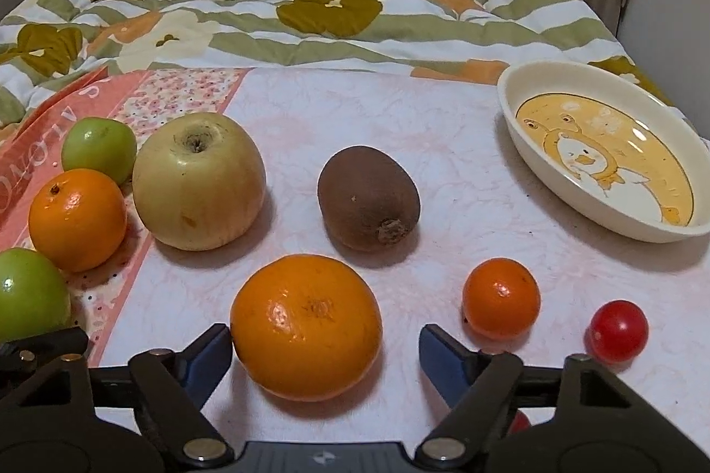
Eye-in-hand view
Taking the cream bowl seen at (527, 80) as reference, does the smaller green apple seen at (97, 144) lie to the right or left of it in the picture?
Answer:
left
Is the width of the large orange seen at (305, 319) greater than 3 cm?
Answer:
yes
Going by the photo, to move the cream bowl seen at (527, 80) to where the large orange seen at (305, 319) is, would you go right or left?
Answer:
left
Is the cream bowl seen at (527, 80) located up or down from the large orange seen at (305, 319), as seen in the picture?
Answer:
up
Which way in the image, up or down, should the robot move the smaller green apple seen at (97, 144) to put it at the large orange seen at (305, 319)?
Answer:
down
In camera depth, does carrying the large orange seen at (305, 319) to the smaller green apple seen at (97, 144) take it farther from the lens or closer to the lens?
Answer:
farther
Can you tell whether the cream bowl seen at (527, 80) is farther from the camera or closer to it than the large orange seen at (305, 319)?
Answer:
farther
